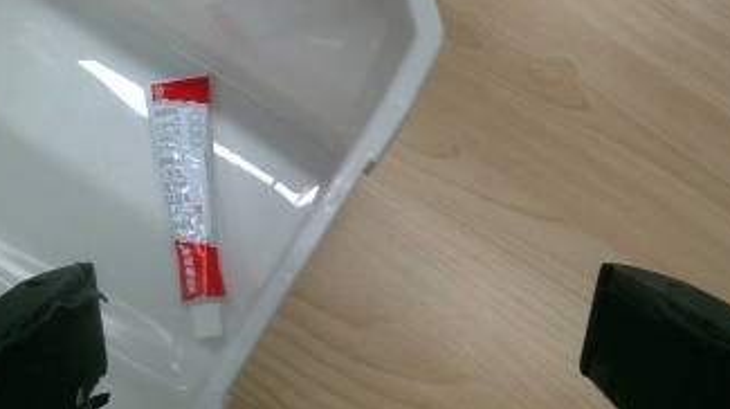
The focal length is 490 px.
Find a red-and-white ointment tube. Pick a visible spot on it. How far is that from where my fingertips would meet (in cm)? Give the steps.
Where the fingertips would meet: at (341, 279), depth ≈ 11.2 cm
Red-and-white ointment tube: at (178, 100), depth ≈ 24.8 cm
Forward = object depth − fingertip depth = 24.8 − 11.2 = 13.6 cm
Right of the fingertips ≈ -7.2 cm
Down from the fingertips ≈ -8.3 cm
Straight-line distance = √(forward² + right² + down²) = √(13.6² + (-7.2)² + (-8.3)²) = 17.5 cm
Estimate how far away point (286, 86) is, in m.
0.250
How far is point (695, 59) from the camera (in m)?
0.267
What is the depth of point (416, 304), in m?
0.249
